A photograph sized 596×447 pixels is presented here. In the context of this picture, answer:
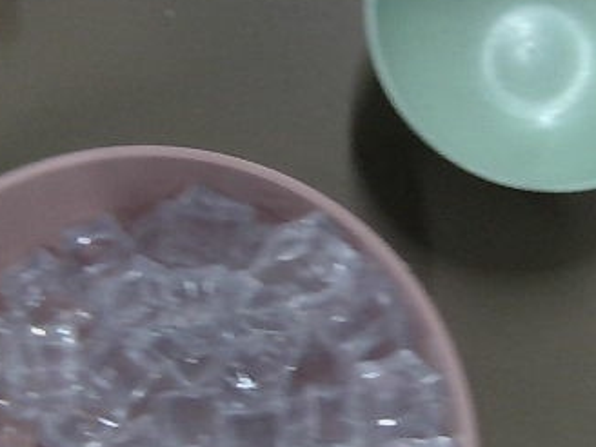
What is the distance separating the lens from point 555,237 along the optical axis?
1.101ft

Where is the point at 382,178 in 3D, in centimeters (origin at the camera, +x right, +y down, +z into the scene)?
(3.5, -1.9, 34.8)

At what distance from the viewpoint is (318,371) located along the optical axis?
28.6cm

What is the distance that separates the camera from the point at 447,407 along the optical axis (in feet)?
0.83

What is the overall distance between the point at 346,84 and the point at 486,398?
0.14 meters

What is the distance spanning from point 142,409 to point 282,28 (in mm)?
167

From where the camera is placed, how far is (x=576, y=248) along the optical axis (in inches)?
13.14

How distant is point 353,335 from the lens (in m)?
0.27

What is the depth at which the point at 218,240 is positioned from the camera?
28.5cm

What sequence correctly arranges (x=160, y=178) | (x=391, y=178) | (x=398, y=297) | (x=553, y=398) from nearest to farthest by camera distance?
(x=398, y=297) → (x=160, y=178) → (x=553, y=398) → (x=391, y=178)

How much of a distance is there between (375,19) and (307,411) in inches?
5.47

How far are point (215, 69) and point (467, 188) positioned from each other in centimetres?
11.7

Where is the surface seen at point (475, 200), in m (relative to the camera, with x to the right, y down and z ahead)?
(0.073, -0.010, 0.342)

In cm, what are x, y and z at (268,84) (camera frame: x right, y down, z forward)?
(-1.2, -5.8, 36.0)

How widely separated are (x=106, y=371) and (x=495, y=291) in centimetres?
15.2

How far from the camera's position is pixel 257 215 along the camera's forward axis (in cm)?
28.3

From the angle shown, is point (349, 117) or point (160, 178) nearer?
point (160, 178)

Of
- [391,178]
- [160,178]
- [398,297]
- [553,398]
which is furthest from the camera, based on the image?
[391,178]

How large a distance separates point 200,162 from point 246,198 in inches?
0.94

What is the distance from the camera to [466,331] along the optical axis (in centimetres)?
33.5

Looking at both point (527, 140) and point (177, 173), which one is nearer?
point (177, 173)

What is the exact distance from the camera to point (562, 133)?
33.5 cm

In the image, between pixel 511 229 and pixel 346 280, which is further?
pixel 511 229
